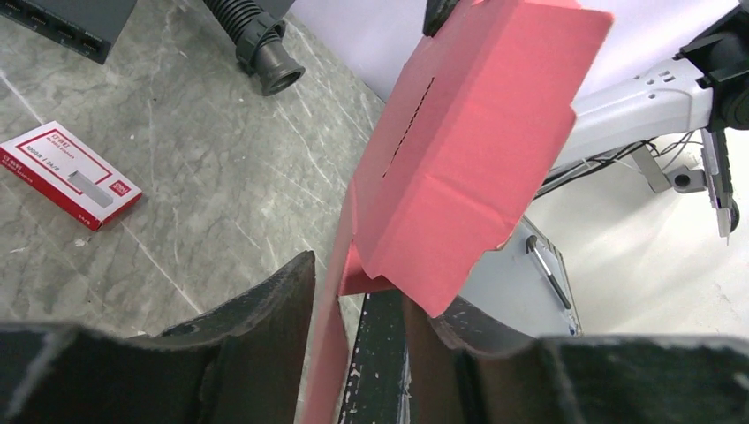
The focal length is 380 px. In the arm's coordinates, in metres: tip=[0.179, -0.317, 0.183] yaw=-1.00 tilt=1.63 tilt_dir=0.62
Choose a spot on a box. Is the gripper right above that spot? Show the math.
Box: pixel (50, 159)
Going straight down, the gripper lands at: (188, 377)
Gap right in the image: about -0.130 m
Gap up in the image: about 0.094 m
Image right, in the arm's axes = (cos(yaw), sin(yaw)) = (cos(-1.00), sin(-1.00)) = (0.540, -0.841)
Image up, in the arm's axes = (-sin(yaw), cos(yaw)) = (0.841, 0.540)
Move = gap right * image right + gap up * image up = -0.130 * (0.540, -0.841) + 0.094 * (0.841, 0.540) = (0.009, 0.160) m
Target = tip + move = (0.179, -0.317) + (0.009, 0.160) = (0.188, -0.157) m
Distance to move = sqrt(0.009^2 + 0.160^2) = 0.160 m
Lined up (within 0.02 m)? 0.160 >= 0.02, so no
